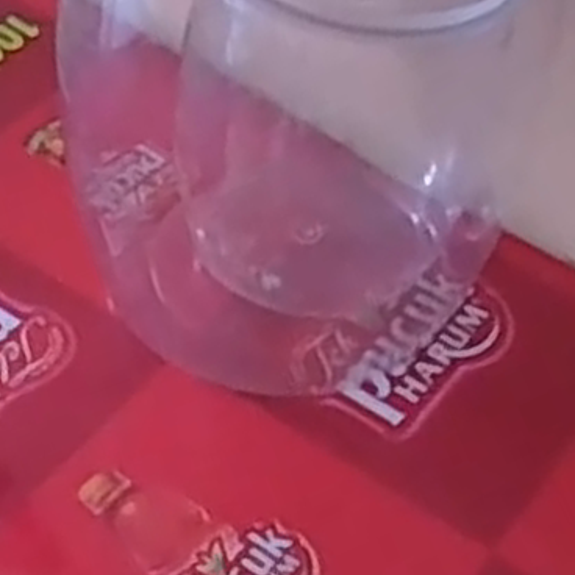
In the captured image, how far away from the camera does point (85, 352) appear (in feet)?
2.608

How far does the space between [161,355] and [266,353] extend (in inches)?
2.71

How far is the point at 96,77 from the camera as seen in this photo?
0.707 metres

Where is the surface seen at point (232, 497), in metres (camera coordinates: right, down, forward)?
(-0.033, 0.126, 0.735)

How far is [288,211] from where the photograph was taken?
871 mm

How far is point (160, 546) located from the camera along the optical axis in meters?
0.707

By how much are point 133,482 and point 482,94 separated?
33.9cm

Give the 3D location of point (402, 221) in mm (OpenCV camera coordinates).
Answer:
(82, -48, 888)

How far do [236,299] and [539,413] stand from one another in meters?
0.215

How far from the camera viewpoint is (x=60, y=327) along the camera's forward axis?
80.7 centimetres

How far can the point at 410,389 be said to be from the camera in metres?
0.804

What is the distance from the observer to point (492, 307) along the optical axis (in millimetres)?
845

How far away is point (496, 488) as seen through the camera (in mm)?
775

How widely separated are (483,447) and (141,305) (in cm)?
24.3

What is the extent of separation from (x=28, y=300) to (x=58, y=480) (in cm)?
14.8

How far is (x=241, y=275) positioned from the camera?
845 millimetres

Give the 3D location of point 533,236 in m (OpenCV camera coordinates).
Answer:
(0.174, -0.036, 0.878)

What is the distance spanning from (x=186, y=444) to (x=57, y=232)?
20.0cm
